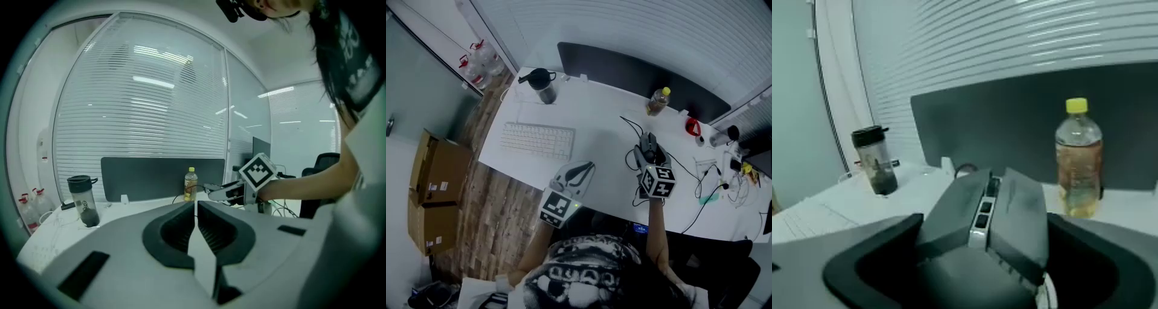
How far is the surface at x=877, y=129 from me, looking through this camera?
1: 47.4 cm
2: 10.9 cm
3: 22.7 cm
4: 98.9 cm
1
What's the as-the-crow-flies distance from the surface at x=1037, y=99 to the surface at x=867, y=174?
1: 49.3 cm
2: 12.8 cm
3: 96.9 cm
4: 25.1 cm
1
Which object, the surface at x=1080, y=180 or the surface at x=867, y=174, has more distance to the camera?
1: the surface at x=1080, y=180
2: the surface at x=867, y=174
2
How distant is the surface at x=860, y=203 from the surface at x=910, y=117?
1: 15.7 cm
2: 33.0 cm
2
